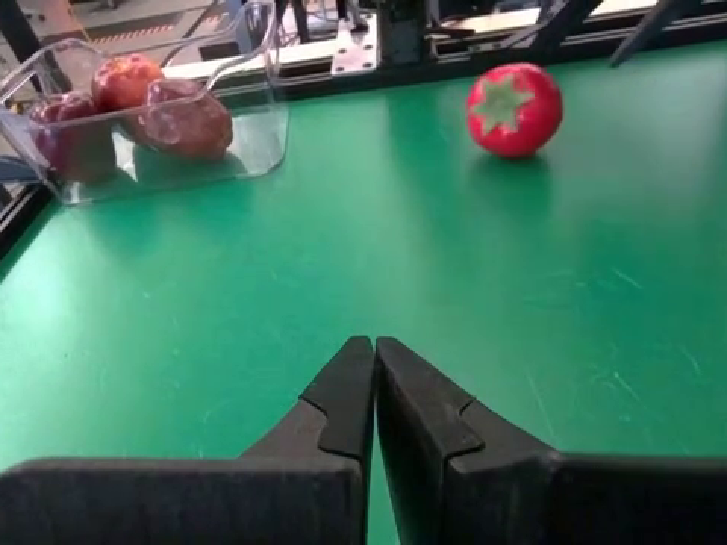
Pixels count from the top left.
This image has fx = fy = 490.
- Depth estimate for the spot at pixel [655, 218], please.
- 33.2 cm
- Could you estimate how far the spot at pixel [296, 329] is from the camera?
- 30.6 cm
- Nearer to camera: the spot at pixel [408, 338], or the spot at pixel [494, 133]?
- The spot at pixel [408, 338]
